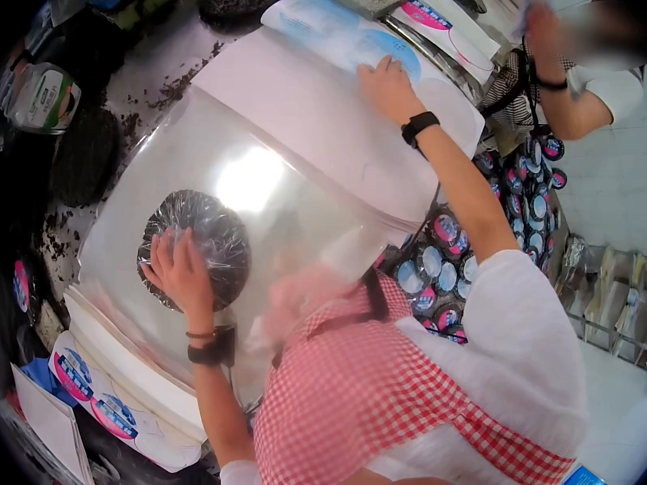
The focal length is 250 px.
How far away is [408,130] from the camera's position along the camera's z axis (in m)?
0.31

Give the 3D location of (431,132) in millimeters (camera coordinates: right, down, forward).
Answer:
(145, -151, 293)

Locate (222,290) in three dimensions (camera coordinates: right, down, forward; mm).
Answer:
(-158, 74, 363)

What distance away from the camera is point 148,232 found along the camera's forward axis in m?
0.34

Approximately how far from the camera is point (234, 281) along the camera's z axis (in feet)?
1.22

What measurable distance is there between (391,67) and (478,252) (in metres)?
0.33

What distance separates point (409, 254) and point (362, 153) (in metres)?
0.87

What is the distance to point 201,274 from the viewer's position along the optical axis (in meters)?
0.33

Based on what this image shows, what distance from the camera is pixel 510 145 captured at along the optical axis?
2.431ft

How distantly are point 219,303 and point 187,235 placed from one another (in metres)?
0.12

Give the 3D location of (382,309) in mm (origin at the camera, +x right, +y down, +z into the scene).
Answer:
(99, 112, 400)

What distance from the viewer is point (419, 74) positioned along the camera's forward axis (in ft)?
1.22

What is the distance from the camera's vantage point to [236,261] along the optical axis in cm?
36.7

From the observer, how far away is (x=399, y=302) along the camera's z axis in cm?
44.2

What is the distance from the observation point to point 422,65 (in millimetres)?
378
